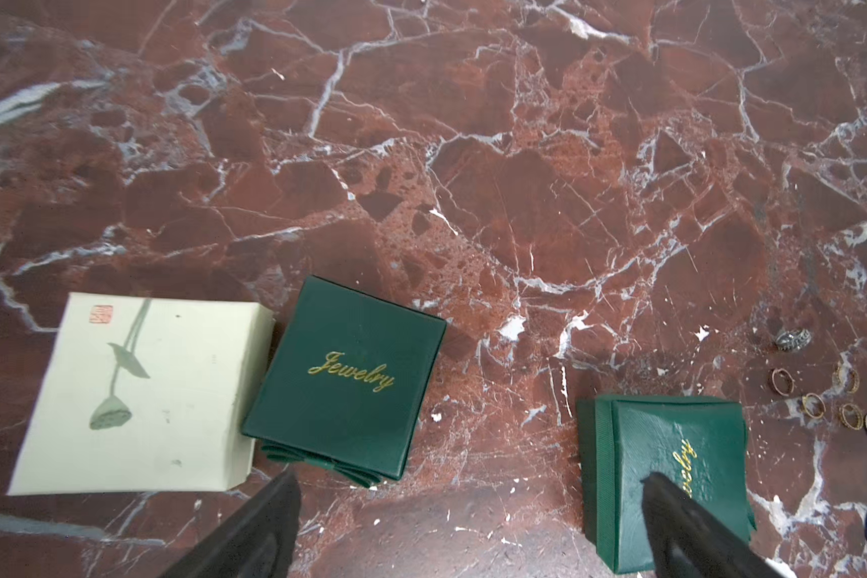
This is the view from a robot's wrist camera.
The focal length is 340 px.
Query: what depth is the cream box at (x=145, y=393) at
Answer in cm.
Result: 16.6 cm.
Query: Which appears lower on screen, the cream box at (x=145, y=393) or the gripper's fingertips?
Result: The gripper's fingertips.
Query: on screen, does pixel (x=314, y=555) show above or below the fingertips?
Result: Below.
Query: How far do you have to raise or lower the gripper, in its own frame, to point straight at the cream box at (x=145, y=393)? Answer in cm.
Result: Down 2.4 cm.
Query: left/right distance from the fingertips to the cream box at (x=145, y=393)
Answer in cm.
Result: Left 16.1 cm.
